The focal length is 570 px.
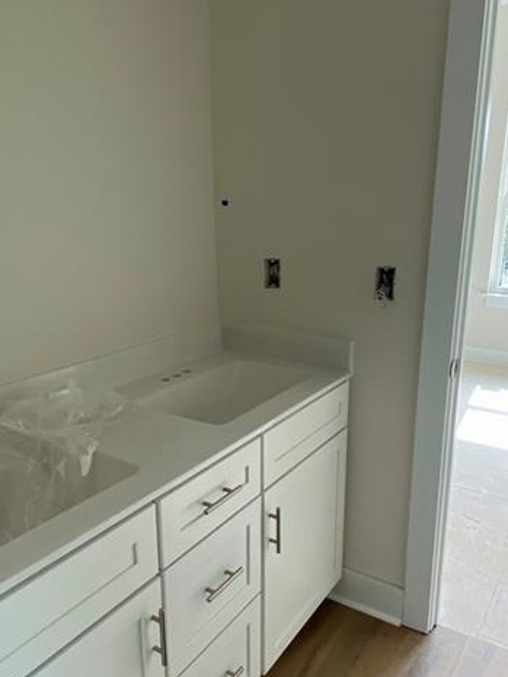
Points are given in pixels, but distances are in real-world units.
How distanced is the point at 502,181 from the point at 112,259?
13.8ft

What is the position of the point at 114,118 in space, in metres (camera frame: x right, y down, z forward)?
(-0.41, -0.64, 1.73)

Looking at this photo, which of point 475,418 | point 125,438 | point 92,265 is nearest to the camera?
point 125,438

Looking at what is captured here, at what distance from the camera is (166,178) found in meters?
1.93

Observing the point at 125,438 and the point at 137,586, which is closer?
the point at 137,586

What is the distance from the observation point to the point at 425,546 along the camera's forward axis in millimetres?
1875

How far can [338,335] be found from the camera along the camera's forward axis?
1.94m

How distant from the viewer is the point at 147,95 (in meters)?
1.82

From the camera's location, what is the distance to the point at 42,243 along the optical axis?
1569 mm

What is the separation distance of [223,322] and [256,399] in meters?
0.38

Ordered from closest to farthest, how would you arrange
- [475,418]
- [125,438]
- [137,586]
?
[137,586]
[125,438]
[475,418]

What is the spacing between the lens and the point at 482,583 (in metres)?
2.18

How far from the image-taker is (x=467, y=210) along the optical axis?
5.36 ft

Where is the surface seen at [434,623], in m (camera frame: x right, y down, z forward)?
(0.65, 1.03, 1.97)

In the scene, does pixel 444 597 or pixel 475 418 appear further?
pixel 475 418

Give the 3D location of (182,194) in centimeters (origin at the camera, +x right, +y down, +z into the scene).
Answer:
(-24, -49, 200)

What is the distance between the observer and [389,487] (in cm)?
194

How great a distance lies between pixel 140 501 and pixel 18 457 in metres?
0.37

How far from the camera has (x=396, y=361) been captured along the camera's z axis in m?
1.84

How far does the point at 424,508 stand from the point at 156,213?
1.32m

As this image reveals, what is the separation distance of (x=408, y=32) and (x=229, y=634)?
5.66ft

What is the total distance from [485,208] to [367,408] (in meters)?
3.78
